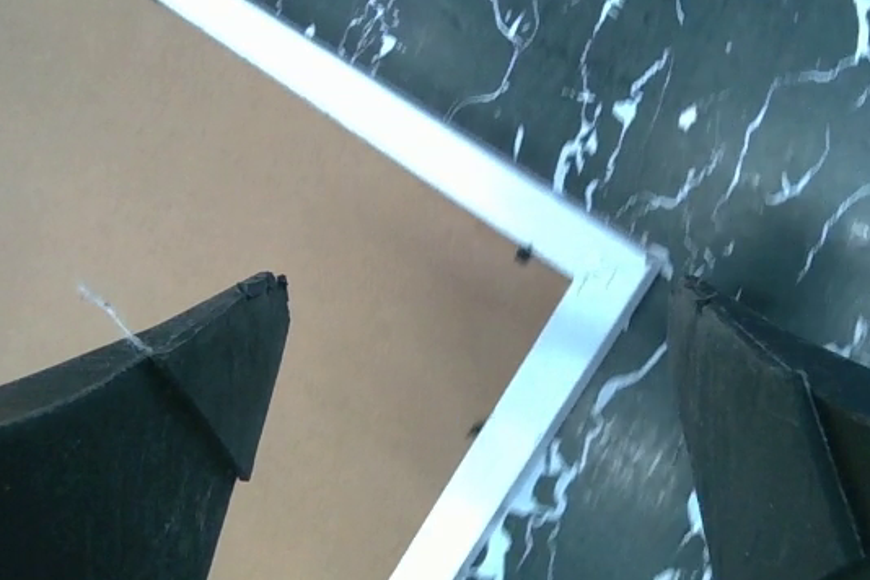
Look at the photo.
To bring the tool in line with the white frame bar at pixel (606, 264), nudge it right.
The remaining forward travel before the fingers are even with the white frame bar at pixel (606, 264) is 4.3 cm.
